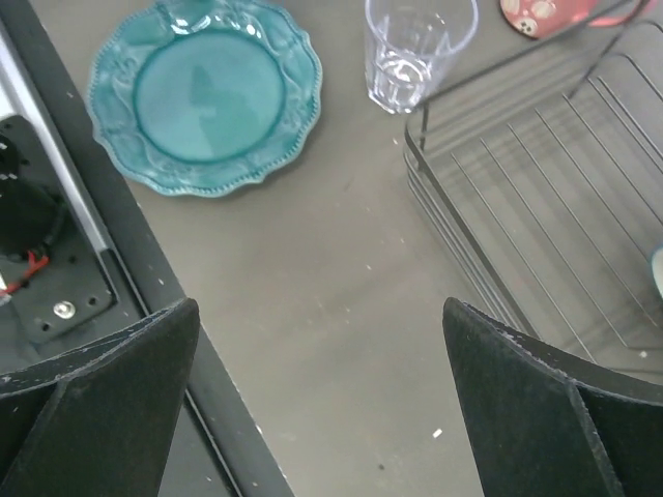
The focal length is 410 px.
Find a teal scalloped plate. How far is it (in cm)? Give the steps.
Location: (199, 113)
Opposite edges: (87, 98), (319, 98)
Span in the image = 319 - 87 = 232 px
Physical span ≈ 19.9 cm
Distance from the camera = focal length · physical span / span in the image = 410 · 19.9 / 232 = 35.2 cm
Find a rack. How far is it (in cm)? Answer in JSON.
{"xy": [535, 175], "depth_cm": 36.7}
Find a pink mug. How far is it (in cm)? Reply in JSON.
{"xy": [535, 18], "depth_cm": 37.2}
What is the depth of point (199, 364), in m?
0.33
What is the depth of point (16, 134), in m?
0.35
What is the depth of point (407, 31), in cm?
35.9
